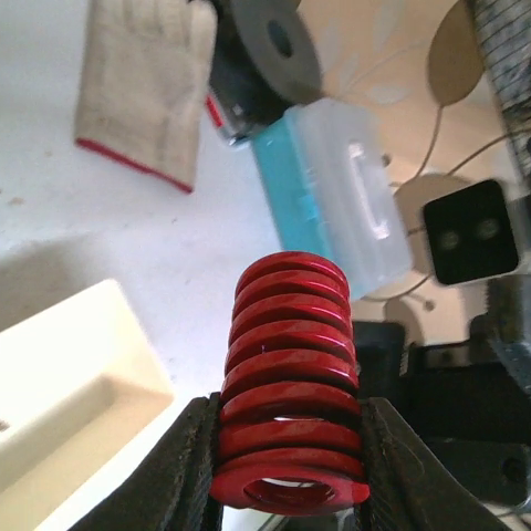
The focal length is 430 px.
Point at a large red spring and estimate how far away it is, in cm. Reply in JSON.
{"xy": [290, 450], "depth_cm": 7.7}
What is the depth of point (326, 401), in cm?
8.4
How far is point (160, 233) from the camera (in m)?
0.45
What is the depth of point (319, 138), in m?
0.55
